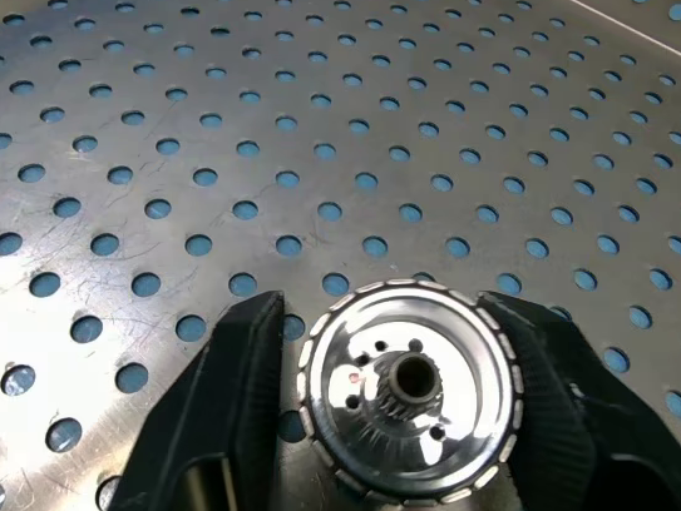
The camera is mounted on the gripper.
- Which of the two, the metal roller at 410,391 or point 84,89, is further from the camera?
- Probably point 84,89.
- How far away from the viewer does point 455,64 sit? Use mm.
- 173 millimetres, roughly.
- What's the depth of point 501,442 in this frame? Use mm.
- Roughly 82 millimetres.
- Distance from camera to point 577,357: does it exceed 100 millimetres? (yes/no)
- no
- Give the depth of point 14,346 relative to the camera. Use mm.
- The depth is 99 millimetres.
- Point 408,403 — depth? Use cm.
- Point 408,403 sits about 8.2 centimetres away.
